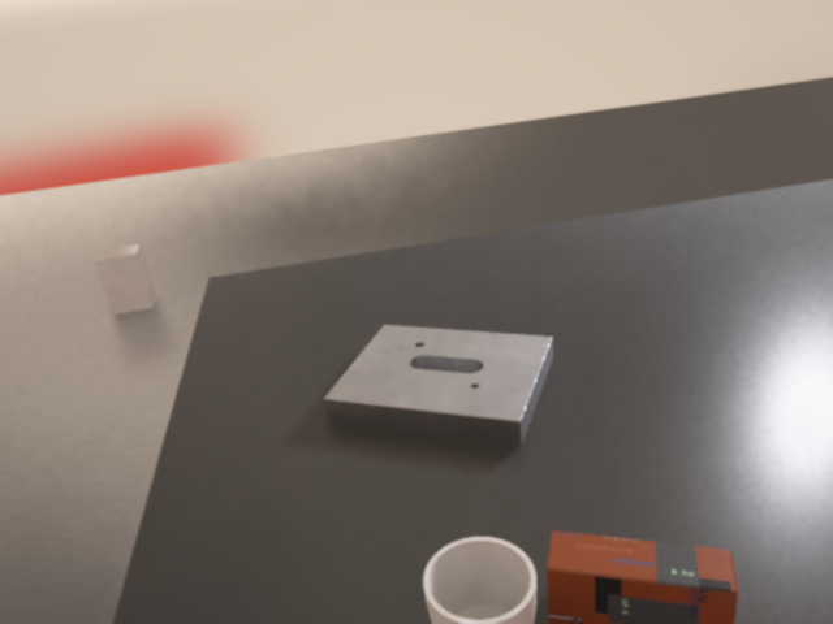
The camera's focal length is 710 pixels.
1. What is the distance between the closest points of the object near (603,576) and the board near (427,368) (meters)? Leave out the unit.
0.106
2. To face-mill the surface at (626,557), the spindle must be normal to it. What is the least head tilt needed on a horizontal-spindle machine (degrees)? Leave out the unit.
90
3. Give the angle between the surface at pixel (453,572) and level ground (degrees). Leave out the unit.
85
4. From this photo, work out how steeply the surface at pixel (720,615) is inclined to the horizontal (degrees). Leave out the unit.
90
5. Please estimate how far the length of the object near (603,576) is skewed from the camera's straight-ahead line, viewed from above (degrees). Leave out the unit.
72
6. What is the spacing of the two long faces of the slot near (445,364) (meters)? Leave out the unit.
0.019
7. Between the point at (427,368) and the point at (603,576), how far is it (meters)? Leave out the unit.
0.235
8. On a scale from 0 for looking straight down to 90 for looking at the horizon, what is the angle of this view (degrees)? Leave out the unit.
64
